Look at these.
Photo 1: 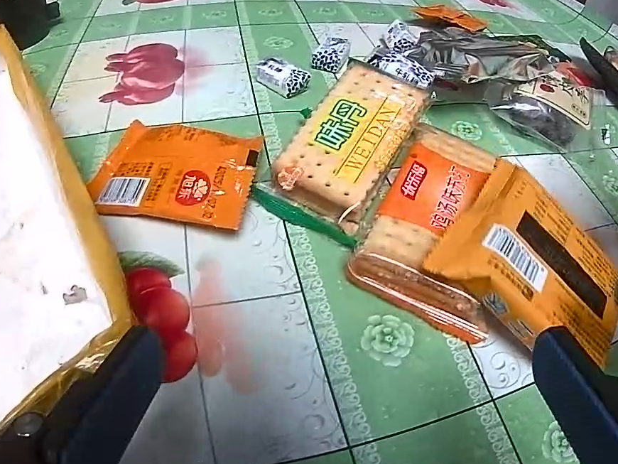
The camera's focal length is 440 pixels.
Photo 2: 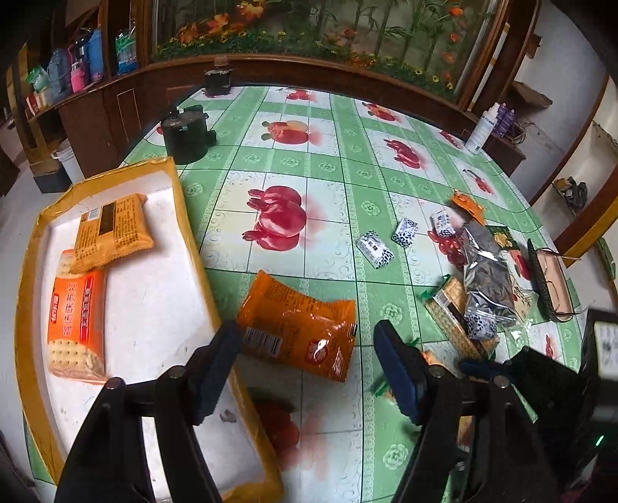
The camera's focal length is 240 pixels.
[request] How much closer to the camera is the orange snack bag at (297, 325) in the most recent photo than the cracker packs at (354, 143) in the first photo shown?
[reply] 0.045 m
